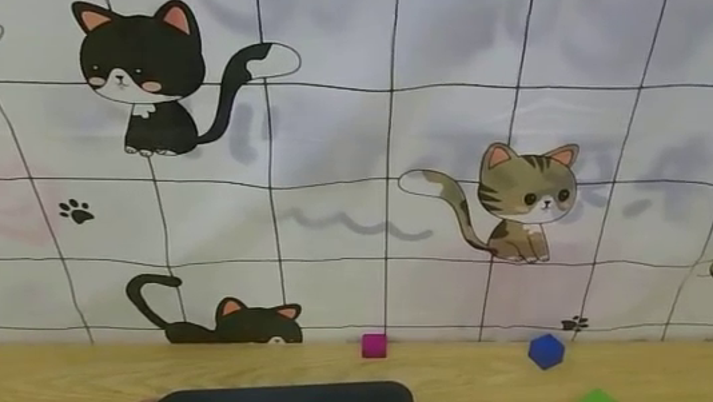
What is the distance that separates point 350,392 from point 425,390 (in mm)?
85

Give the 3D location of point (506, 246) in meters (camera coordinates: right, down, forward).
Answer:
(0.167, 0.056, 0.690)

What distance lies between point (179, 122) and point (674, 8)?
46.6 cm

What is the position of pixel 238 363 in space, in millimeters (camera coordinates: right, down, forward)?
(-139, 214, 780)

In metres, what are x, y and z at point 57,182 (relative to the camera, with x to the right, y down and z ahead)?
(-0.294, -0.021, 0.662)

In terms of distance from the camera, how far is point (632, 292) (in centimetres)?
73.5

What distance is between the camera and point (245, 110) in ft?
1.991

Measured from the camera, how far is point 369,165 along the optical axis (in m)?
0.637

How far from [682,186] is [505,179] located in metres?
0.194

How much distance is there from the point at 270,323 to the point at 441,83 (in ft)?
1.279

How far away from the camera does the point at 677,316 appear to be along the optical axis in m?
0.761

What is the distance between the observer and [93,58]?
1.873 ft

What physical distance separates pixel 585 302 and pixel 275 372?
378 mm

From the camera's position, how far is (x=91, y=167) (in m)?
0.646

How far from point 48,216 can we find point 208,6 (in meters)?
0.310

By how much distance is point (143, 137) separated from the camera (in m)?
0.625

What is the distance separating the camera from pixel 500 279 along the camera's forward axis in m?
0.724

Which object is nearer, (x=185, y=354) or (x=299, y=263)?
(x=299, y=263)

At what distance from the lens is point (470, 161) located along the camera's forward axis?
627mm
